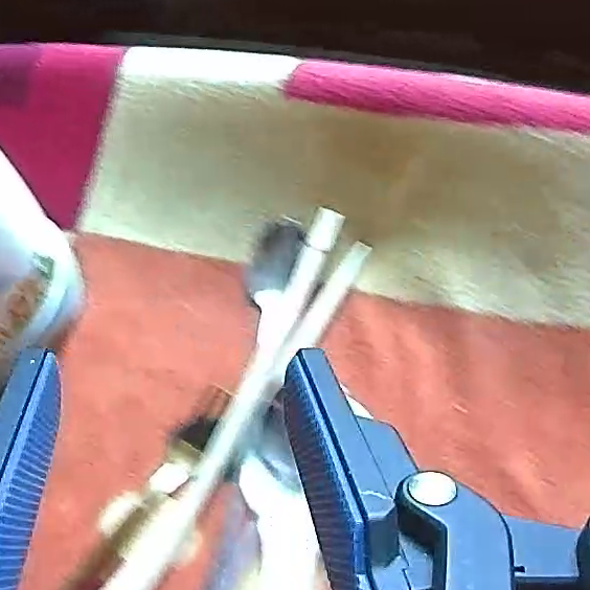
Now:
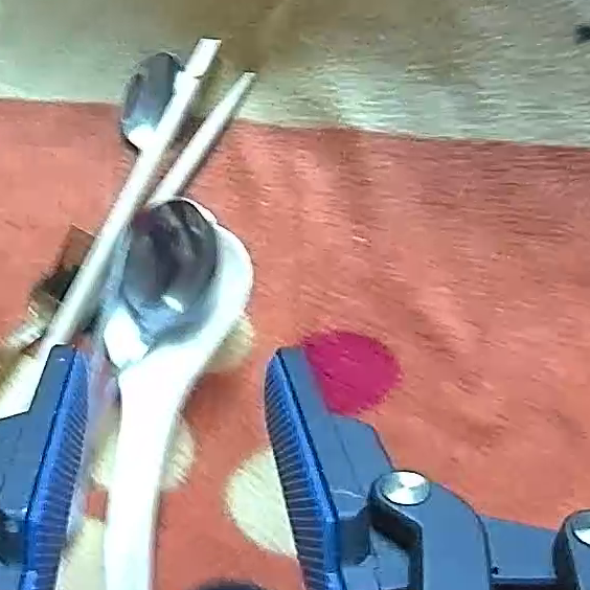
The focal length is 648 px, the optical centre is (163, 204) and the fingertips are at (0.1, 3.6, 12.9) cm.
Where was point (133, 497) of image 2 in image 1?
out of view
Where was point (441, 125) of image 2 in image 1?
[530, 309]
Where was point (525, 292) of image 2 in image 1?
[587, 455]
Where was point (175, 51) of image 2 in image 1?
[298, 219]
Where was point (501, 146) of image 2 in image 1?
[577, 331]
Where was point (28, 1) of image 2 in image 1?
[156, 150]
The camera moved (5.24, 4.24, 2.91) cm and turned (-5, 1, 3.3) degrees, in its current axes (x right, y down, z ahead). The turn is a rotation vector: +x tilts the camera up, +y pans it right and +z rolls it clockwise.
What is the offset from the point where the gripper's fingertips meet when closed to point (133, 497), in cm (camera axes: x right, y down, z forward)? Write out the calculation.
In image 1: out of view, so can't triangulate
Depth by eye ≈ 17.1 cm
Right of the camera ≈ -0.9 cm
Down from the camera ≈ 8.3 cm
Offset = (right, down, depth) − fingertips = (-0.9, 8.3, 17.1) − (0.1, 3.6, 12.9) = (-1.0, 4.7, 4.2) cm
Is that point where the fingertips would close? no
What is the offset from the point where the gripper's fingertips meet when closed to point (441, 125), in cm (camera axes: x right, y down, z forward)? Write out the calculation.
In image 1: (530, 309)
Lens distortion: too large to triangulate
Depth by eye ≈ 21.5 cm
Right of the camera ≈ 10.0 cm
Down from the camera ≈ -2.8 cm
Offset = (right, down, depth) − fingertips = (10.0, -2.8, 21.5) − (0.1, 3.6, 12.9) = (9.9, -6.4, 8.6) cm
Is that point where the fingertips would close? no
